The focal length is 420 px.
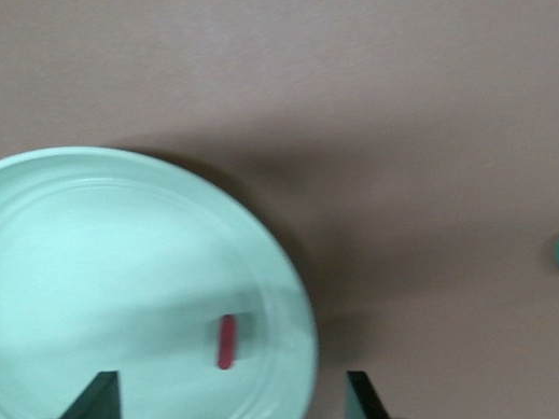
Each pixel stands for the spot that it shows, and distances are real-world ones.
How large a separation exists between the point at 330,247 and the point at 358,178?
0.118ft

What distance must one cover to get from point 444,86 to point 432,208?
0.182 ft

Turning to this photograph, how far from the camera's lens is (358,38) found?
183 millimetres

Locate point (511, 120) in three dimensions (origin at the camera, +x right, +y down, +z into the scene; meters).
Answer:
(0.105, -0.040, 0.195)

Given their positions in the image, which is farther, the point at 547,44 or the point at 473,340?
the point at 473,340

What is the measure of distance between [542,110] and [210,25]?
0.152m

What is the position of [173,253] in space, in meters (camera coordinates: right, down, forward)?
(-0.050, 0.021, 0.196)

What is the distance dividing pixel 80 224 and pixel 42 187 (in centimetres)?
2.3

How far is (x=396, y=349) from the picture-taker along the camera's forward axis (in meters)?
0.222

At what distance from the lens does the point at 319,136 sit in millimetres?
192

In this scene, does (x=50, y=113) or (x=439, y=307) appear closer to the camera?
(x=50, y=113)

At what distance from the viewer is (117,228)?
0.631 feet

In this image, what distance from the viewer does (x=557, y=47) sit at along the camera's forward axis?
7.40 inches

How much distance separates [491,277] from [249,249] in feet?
0.409

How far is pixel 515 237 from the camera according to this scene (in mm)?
209

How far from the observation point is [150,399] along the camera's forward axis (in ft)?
0.703

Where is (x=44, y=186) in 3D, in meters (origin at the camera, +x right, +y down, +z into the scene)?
(-0.105, -0.010, 0.182)

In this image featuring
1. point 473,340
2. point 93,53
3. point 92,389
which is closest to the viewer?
point 92,389

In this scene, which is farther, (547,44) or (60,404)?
(60,404)

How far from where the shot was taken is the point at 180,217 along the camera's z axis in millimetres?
189

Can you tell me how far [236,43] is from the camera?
18.1 centimetres

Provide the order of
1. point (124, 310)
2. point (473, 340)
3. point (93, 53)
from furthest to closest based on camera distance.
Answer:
point (473, 340) → point (124, 310) → point (93, 53)

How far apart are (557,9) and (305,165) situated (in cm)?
12.4
